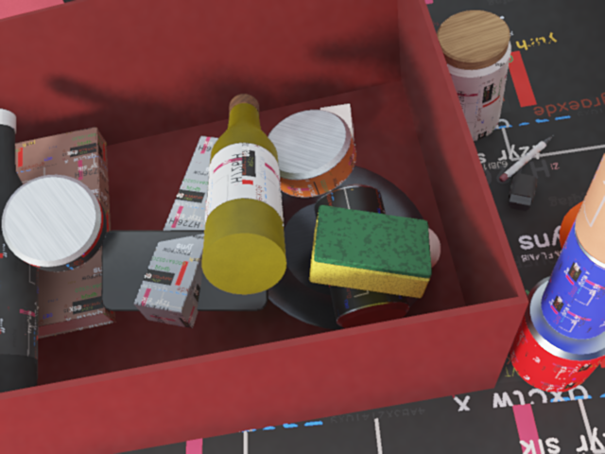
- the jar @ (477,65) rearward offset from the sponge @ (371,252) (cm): 14.0
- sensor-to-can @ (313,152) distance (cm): 54.3
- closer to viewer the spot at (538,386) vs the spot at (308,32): spot at (538,386)
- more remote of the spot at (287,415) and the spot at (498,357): spot at (287,415)
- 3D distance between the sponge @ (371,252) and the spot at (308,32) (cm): 32.9
